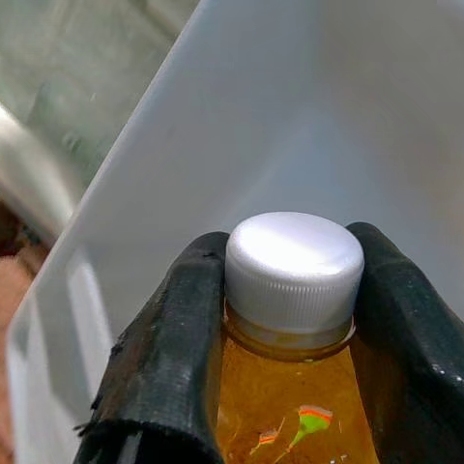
As seen in the frame, should the orange bottle be carried up or down to reach the white cap near (293, 263)?

up

Is the 5 cm opening of the gripper too small for the white cap near (293, 263)? True or false?

false

